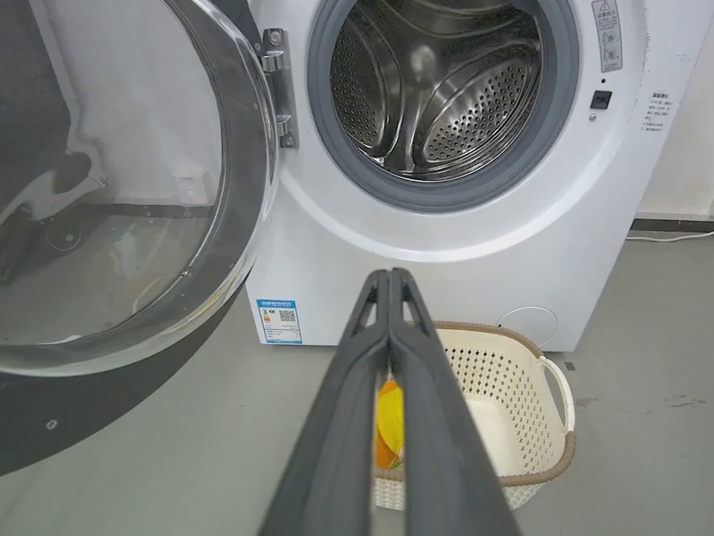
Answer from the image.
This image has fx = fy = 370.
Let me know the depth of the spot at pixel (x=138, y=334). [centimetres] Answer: approx. 29.1 cm
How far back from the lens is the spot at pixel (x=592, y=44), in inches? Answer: approx. 15.3 in
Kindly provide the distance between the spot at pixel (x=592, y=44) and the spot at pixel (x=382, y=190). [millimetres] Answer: approx. 322 mm
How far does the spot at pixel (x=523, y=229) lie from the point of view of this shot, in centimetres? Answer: approx. 53.1 cm
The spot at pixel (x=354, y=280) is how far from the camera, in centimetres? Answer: approx. 60.5 cm
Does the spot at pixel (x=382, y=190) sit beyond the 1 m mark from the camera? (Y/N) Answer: N
